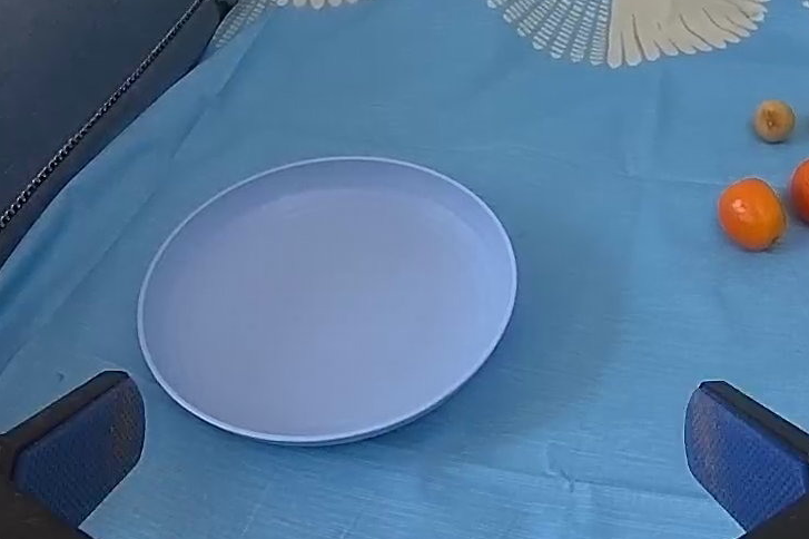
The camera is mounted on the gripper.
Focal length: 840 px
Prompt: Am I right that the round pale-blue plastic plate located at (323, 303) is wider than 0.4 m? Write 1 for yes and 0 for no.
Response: 0

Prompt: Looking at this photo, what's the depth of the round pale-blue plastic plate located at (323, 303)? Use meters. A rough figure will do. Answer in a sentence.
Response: The camera sees the round pale-blue plastic plate located at (323, 303) at a depth of 0.43 m.

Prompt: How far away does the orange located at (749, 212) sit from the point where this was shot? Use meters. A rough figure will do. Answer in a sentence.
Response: The z-distance from the camera to the orange located at (749, 212) is 0.42 m.

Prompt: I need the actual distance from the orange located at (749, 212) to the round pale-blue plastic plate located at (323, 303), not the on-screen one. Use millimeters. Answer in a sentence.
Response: A string stretched from the orange located at (749, 212) to the round pale-blue plastic plate located at (323, 303) would measure 231 mm.

